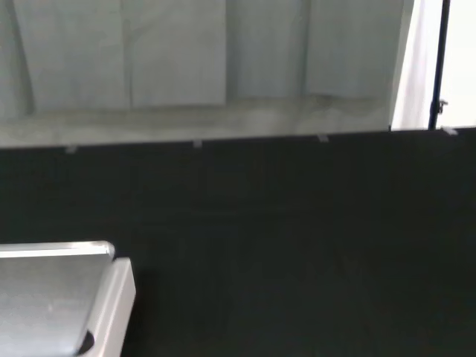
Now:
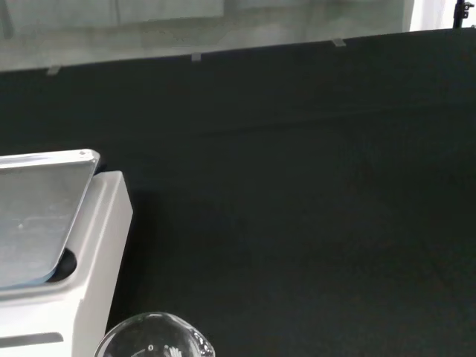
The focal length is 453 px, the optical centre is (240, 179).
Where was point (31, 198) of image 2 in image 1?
[58, 284]
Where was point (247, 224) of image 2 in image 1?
[231, 308]
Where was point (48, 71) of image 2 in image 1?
[67, 149]
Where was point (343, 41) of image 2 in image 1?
[327, 136]
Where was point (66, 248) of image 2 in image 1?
[87, 330]
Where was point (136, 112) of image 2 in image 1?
[142, 196]
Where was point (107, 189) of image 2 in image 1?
[118, 276]
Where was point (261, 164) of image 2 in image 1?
[247, 252]
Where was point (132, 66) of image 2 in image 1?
[140, 150]
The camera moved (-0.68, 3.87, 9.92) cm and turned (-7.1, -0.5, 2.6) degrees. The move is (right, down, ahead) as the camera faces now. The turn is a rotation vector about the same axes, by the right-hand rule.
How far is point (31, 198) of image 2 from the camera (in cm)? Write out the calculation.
In image 1: (58, 284)
Lens distortion: small
Without the rotation = (58, 284) rotated by (7.1, 0.5, -2.6) degrees = (70, 234)
Parallax in x = 70 - 31 = 39 px
Pixels from centre = 70 - 240 = -170 px
Depth = (focal length · move right - pixels from centre · move ahead) / parallax = (453 · (-0.68) - (-170) · 9.92) / 39 = (-308.04 - (-1686.4)) / 39 = 1378.36 / 39 = 35.3 cm
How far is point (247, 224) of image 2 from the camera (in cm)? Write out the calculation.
In image 1: (231, 308)
Lens distortion: small
Without the rotation = (231, 308) rotated by (7.1, 0.5, -2.6) degrees = (240, 249)
Parallax in y = 249 - 224 = 25 px
Pixels from centre = 249 - 179 = 70 px
Depth = (focal length · move down - pixels from centre · move ahead) / parallax = (453 · 3.87 - 70 · 9.92) / 25 = (1753.11 - 694.4) / 25 = 1058.71 / 25 = 42.3 cm
